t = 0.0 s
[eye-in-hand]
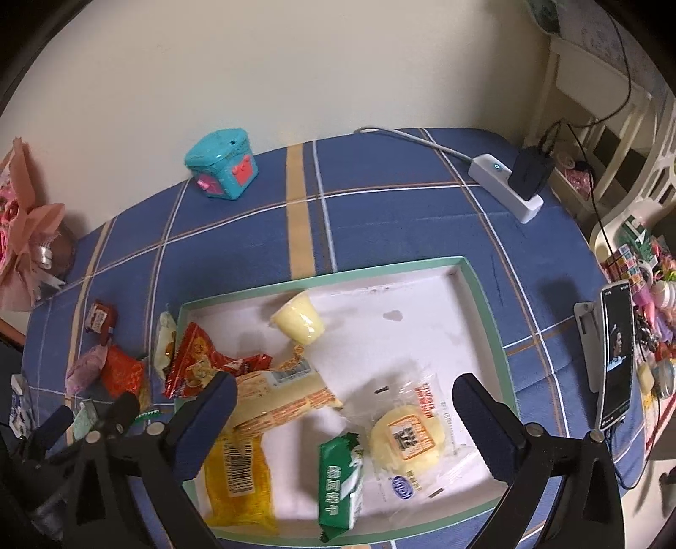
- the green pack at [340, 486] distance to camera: 146 millimeters.
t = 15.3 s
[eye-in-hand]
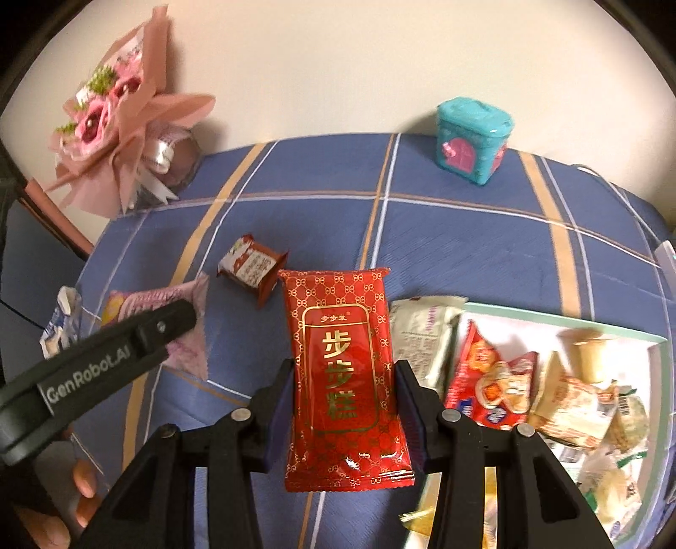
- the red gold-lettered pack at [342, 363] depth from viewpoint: 115 millimeters.
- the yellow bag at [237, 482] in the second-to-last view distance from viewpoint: 150 millimeters.
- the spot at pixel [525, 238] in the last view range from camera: 220 millimeters.
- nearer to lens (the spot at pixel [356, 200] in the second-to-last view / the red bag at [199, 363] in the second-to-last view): The red bag at [199, 363] in the second-to-last view.
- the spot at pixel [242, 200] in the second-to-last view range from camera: 335 millimeters.
